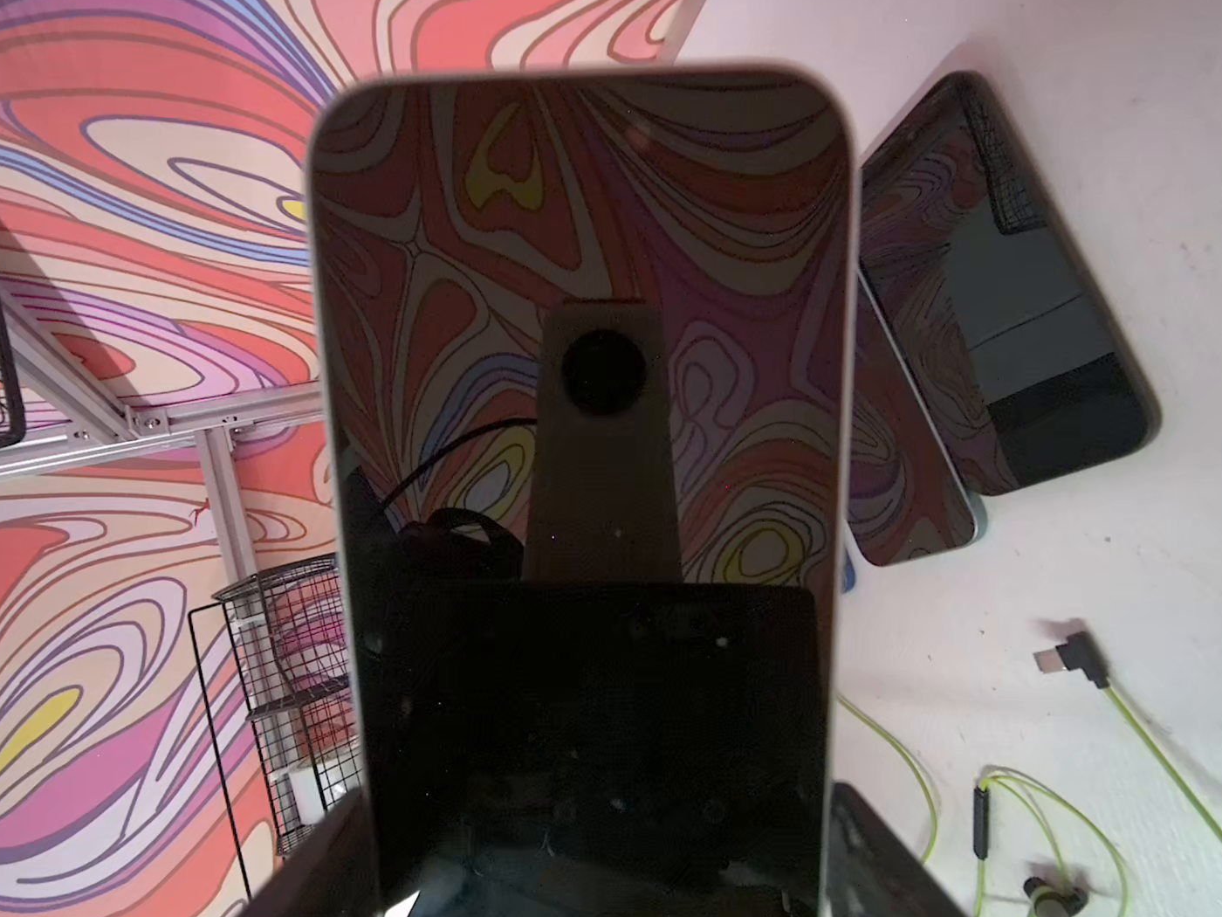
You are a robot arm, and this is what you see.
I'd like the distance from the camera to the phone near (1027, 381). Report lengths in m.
0.231 metres
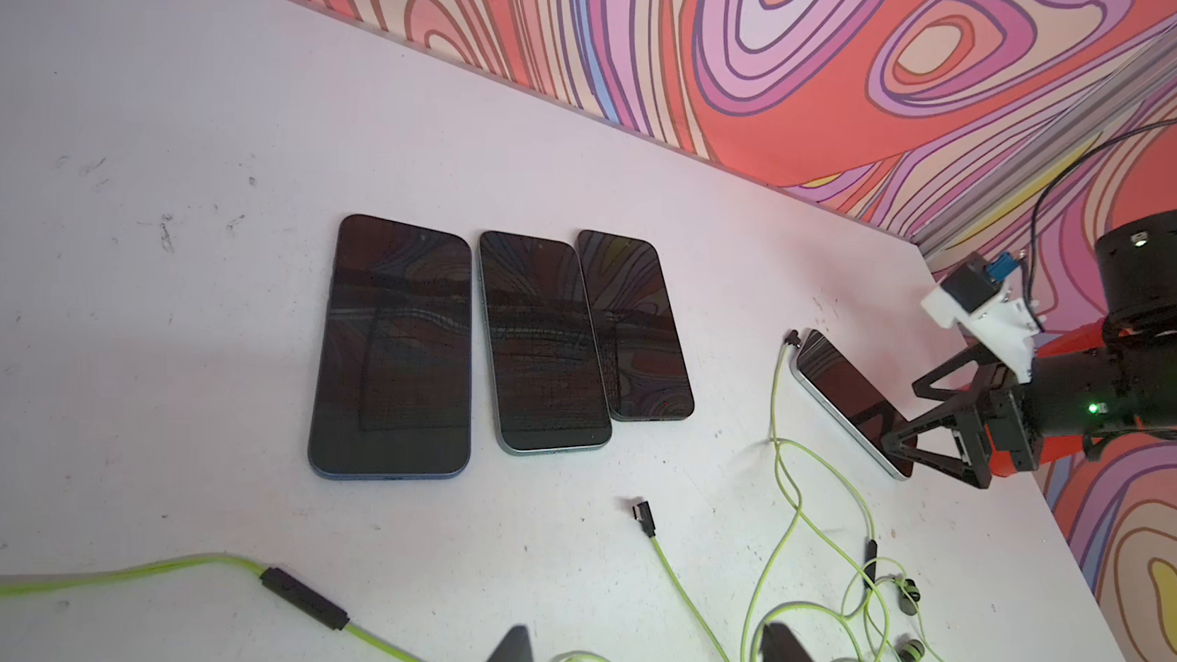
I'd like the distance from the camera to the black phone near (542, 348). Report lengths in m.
0.303 metres
